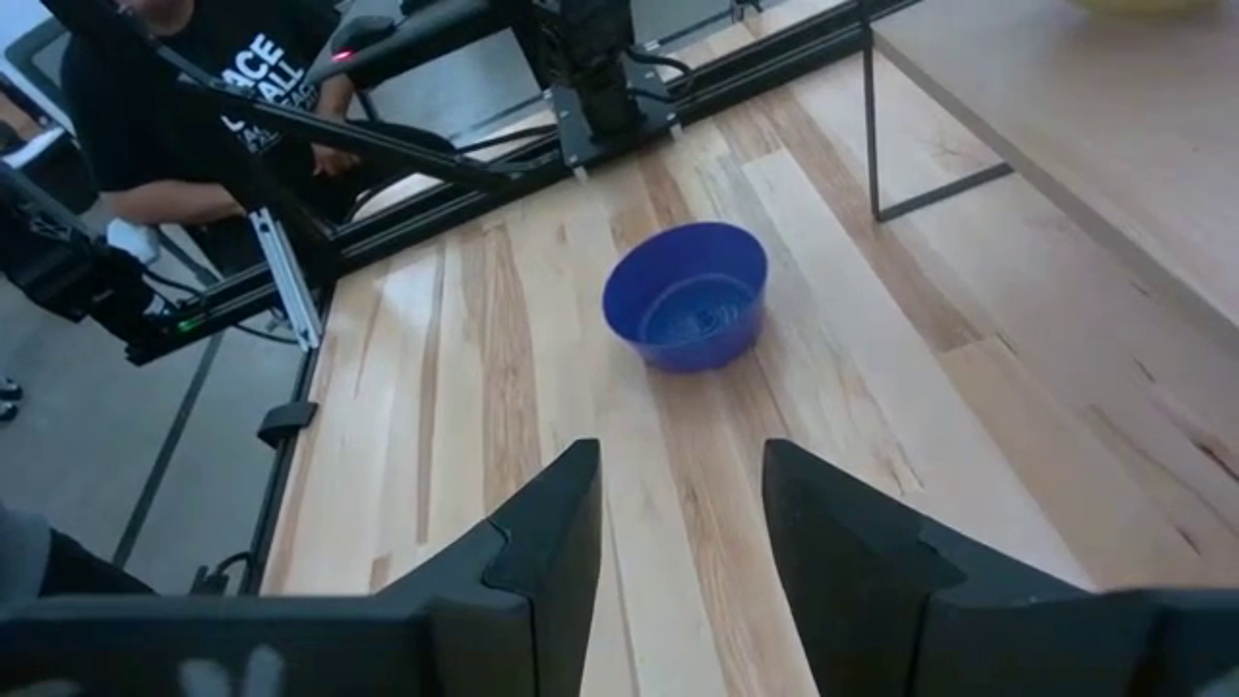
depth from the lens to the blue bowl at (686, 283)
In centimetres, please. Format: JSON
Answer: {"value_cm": 49.1}
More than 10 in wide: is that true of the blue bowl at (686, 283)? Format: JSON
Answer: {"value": false}
